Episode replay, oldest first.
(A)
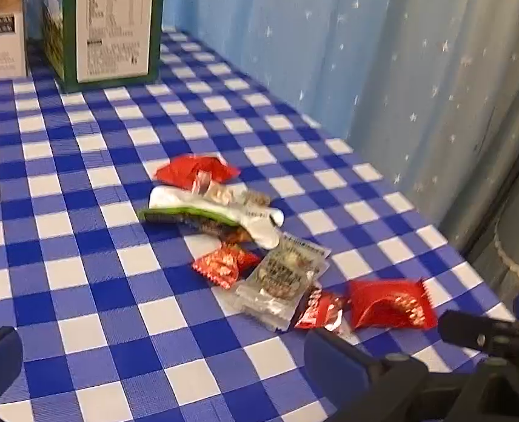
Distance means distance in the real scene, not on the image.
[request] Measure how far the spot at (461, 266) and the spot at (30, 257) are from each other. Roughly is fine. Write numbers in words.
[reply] Thirty-eight centimetres.
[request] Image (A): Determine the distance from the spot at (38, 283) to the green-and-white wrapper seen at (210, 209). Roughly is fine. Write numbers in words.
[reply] Fourteen centimetres.
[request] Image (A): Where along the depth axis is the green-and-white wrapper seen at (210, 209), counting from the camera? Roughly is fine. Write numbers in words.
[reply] Thirty-five centimetres.
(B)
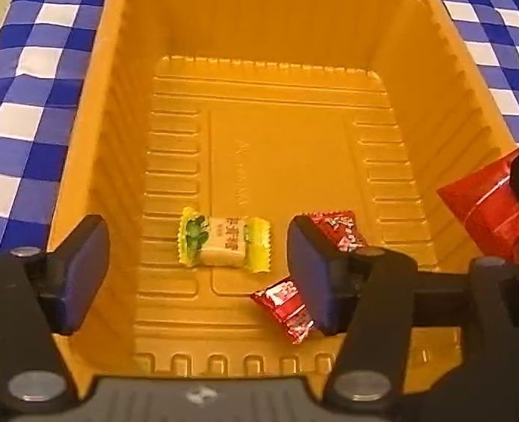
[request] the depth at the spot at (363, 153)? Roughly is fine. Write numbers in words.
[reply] Thirty-three centimetres.
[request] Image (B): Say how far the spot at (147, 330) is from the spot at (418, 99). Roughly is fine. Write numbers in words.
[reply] Twenty-one centimetres.
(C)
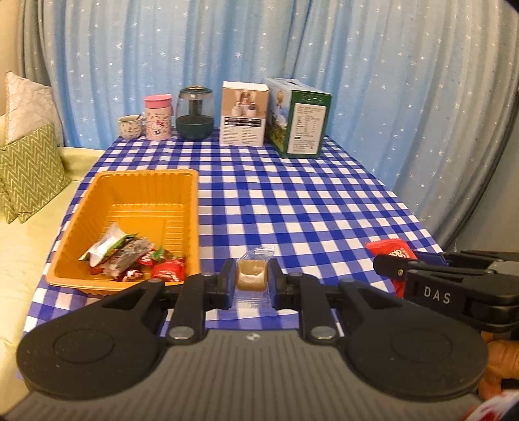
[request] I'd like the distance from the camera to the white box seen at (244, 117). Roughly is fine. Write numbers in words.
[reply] Sixty-seven centimetres.
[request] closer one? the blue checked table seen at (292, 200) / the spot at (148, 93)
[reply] The blue checked table seen at (292, 200).
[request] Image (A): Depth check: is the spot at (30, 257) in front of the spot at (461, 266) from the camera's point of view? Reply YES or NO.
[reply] YES.
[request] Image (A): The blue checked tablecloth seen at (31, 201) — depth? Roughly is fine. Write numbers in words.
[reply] Thirty-five centimetres.
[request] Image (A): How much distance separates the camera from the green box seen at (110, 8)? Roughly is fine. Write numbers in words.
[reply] Forty-six centimetres.
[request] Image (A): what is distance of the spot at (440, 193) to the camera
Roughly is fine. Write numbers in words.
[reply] One hundred twenty-one centimetres.
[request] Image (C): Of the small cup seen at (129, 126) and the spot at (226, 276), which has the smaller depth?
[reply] The spot at (226, 276).
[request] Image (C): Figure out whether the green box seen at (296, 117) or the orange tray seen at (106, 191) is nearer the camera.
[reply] The orange tray.
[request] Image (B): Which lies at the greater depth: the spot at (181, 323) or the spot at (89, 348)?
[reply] The spot at (181, 323).
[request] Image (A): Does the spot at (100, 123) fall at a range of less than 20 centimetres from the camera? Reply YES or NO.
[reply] NO.
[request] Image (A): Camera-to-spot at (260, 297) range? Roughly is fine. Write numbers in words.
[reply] Thirty centimetres.
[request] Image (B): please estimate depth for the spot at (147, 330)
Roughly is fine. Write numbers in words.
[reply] Twenty-five centimetres.
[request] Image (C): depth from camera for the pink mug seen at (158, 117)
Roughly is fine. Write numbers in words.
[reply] Sixty-eight centimetres.
